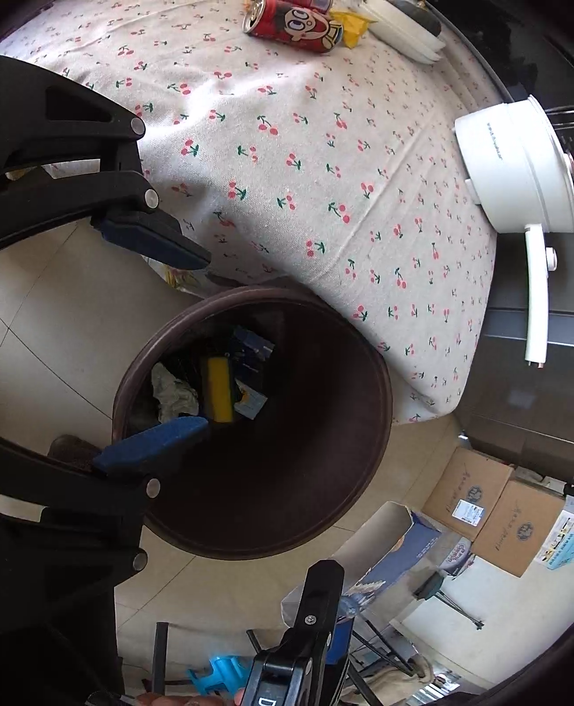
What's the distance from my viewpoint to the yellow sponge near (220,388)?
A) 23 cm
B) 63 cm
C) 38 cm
C) 38 cm
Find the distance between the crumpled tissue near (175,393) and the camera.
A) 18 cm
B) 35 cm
B) 35 cm
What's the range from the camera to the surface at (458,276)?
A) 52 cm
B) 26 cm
B) 26 cm
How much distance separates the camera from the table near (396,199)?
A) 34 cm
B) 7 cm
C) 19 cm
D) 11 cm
C) 19 cm
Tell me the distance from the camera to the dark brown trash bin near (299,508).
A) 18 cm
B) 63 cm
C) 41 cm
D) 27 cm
D) 27 cm
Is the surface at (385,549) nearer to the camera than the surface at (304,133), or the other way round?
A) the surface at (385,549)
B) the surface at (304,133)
A) the surface at (385,549)
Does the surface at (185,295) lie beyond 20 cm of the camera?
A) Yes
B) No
A) Yes
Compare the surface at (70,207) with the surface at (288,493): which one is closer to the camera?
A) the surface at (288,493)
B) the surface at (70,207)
B) the surface at (70,207)
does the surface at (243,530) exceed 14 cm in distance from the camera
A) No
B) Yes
B) Yes
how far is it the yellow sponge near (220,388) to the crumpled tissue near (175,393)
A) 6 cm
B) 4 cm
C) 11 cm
A) 6 cm
